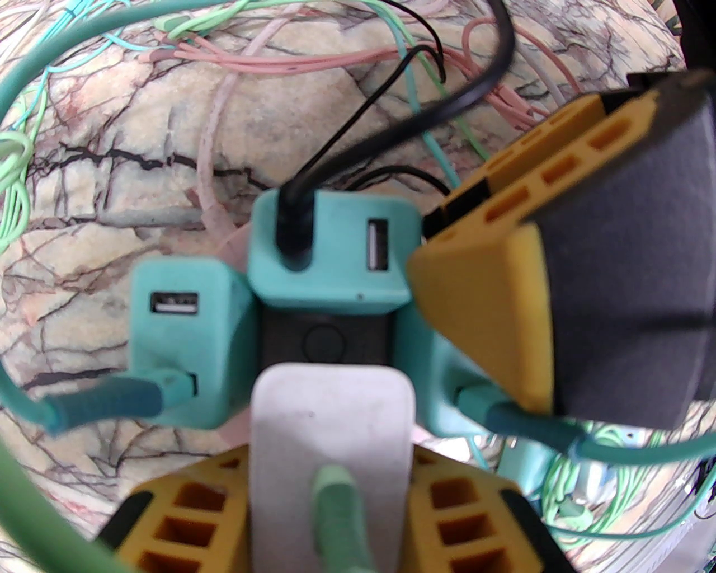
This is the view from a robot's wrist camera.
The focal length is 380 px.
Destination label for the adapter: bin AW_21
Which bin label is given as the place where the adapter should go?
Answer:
The adapter should go to bin AW_21.
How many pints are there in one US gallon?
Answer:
There are eight pints in one US gallon.
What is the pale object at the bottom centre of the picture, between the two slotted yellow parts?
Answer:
It is a white plug-like block with a green cable coming out of it.
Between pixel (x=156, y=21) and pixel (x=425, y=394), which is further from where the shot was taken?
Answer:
pixel (x=156, y=21)
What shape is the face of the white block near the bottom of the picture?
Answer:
It is a rectangle with rounded corners.
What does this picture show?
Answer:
It shows a cluster of teal and white plugs or adapters with cables attached, beside yellow and black gripper parts, on a marbled surface with dark veins and more coloured cables.
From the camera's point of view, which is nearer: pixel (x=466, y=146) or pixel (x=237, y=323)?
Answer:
pixel (x=237, y=323)
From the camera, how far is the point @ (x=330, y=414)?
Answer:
6.6 cm
